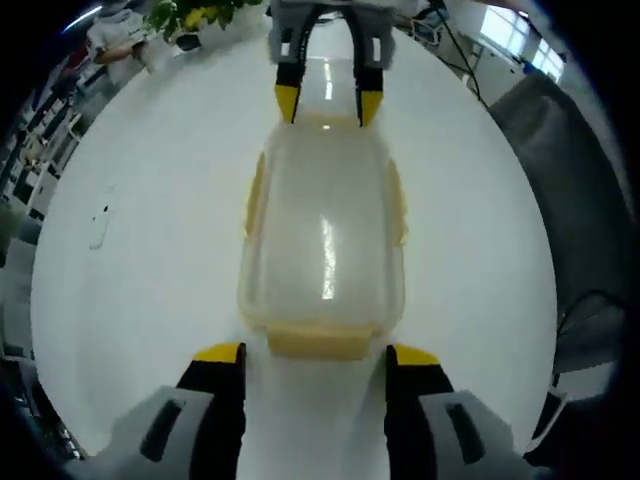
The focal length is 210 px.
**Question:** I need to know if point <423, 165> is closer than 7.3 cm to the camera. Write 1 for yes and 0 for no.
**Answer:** 0

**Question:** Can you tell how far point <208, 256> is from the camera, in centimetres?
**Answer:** Roughly 14.7 cm from the viewpoint.

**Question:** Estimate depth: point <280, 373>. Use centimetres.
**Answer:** 12.0 cm from the camera.

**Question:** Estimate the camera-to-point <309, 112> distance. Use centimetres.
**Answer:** Point <309, 112> sits about 19.2 cm away.

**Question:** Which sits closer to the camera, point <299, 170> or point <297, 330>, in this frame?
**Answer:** Should be point <297, 330>.

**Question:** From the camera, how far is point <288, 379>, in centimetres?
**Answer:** Point <288, 379> sits about 11.9 cm away.

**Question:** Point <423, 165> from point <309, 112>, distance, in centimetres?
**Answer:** Best guess: 12.9 cm.

